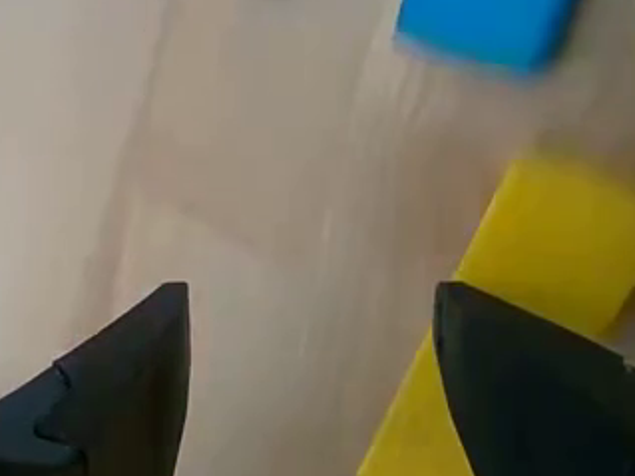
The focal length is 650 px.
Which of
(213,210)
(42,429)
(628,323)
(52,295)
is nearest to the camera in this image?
(42,429)

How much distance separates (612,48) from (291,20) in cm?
6.1

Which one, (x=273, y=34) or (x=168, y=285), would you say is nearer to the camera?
(x=168, y=285)

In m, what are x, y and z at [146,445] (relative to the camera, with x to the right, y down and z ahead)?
(-0.021, 0.025, 0.077)

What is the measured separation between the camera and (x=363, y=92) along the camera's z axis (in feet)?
0.44

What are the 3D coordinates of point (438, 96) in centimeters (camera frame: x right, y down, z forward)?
(2.3, -2.8, 12.8)

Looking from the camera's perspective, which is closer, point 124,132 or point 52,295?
point 124,132

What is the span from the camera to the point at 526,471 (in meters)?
0.08

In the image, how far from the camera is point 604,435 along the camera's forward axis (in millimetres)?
66

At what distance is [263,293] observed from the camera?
0.15m

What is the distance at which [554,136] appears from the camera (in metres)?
0.12

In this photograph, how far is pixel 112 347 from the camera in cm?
7.8

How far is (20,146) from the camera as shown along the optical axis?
0.573 feet

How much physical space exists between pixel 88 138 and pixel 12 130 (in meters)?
0.03

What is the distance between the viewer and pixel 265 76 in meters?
0.14

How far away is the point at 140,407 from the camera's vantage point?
74 millimetres

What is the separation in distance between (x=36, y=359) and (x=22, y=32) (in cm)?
9.8

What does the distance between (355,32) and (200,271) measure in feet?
0.23

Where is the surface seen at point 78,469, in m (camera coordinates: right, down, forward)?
(-0.021, 0.021, 0.057)

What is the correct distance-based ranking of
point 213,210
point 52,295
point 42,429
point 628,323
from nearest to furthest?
point 42,429
point 628,323
point 213,210
point 52,295

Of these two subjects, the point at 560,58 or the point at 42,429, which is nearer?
the point at 42,429

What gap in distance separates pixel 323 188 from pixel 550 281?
0.167ft

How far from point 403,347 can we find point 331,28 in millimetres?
70
